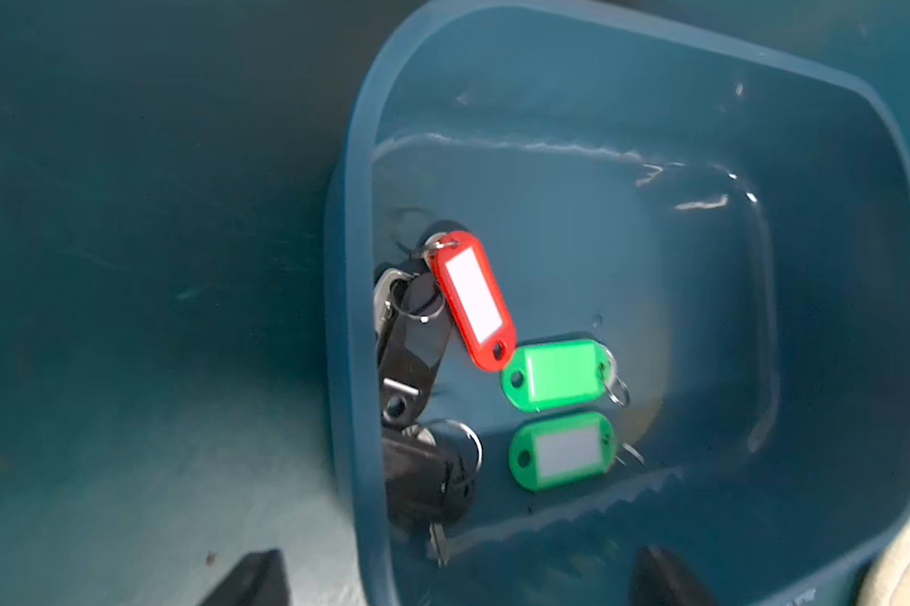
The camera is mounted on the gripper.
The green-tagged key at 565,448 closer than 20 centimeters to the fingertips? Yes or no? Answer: yes
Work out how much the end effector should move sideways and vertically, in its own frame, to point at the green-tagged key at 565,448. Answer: It's 1.5 inches right and 2.4 inches down.
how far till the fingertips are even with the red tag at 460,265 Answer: Around 3.4 inches to go.
